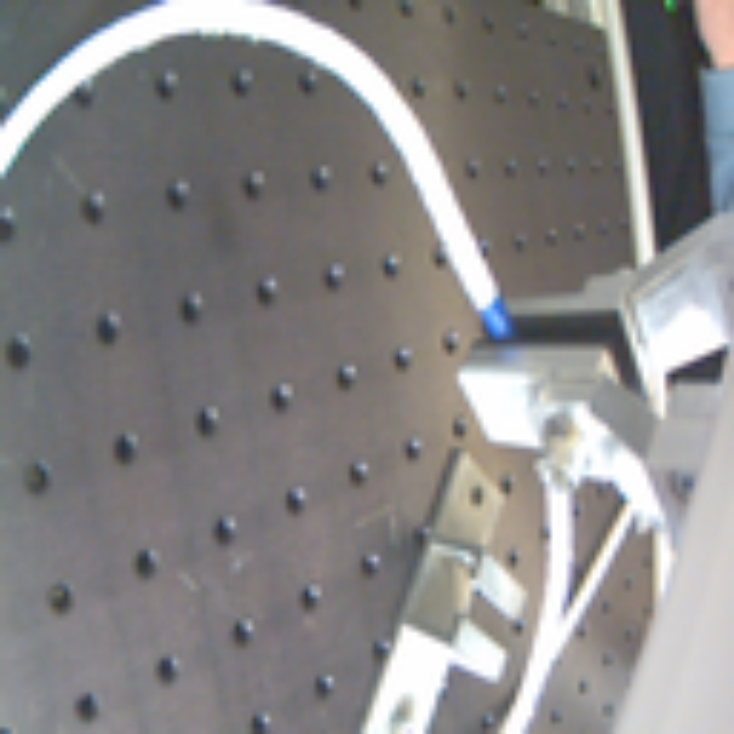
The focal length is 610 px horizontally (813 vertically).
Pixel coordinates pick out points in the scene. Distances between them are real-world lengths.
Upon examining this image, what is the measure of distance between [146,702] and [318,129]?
14.5 centimetres

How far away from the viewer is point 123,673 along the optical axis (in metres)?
0.154

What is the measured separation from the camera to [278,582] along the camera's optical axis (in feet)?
0.607

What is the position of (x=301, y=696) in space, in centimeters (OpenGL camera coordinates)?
(-2.0, -8.0, -18.9)

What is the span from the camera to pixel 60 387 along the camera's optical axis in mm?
146

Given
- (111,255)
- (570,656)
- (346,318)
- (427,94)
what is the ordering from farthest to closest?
(570,656) → (427,94) → (346,318) → (111,255)

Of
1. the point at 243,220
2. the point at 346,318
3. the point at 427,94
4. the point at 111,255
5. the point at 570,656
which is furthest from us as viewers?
the point at 570,656

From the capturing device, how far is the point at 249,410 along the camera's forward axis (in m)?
0.180

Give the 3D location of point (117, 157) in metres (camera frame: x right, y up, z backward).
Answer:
(-0.068, 0.044, -0.156)

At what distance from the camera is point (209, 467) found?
0.565 feet

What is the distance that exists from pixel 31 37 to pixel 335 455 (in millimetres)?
133

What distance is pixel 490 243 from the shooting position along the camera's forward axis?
0.247 metres

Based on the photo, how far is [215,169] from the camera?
17.4 cm

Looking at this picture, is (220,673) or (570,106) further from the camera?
(570,106)

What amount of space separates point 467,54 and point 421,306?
0.286 ft

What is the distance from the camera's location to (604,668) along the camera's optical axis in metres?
0.306

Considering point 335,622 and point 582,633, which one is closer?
point 335,622

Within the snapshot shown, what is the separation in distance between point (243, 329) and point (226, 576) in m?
0.055

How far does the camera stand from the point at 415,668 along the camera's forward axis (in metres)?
0.215

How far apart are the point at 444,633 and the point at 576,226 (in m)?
0.168

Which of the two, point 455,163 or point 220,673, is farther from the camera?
point 455,163

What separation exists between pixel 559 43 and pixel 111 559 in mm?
268

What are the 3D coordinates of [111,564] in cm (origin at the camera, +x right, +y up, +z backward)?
(-6.8, -3.9, -15.4)
